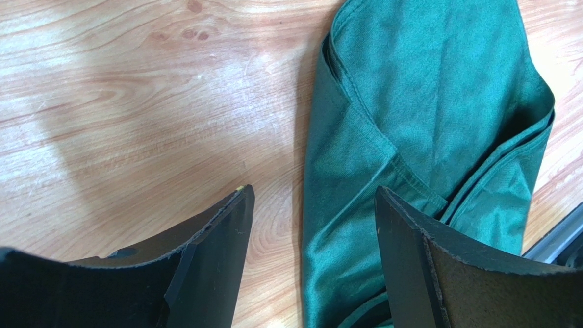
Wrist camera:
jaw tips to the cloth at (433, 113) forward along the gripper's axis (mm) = 75
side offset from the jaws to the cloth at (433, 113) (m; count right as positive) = 0.078
